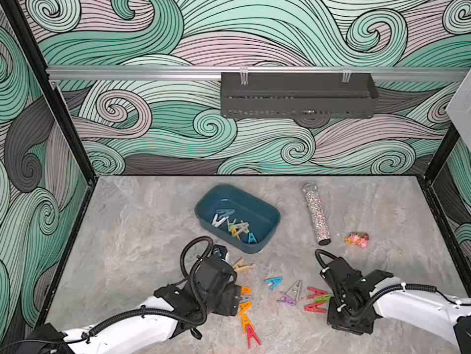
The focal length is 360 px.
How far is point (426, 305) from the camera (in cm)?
54.2
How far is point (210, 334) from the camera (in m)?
0.886
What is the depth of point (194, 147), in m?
1.192
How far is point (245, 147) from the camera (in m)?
1.183
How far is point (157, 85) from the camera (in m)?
1.022
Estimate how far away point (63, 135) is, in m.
1.104
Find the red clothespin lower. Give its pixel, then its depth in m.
(251, 333), 0.878 m
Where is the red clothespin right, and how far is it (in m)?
(314, 292), 0.952 m
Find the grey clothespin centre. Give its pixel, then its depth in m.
(295, 292), 0.950 m
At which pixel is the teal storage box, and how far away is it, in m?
(240, 219), 1.111 m
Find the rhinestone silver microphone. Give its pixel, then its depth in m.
(323, 233), 1.044 m
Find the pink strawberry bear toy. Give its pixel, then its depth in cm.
(356, 238), 103.6 cm
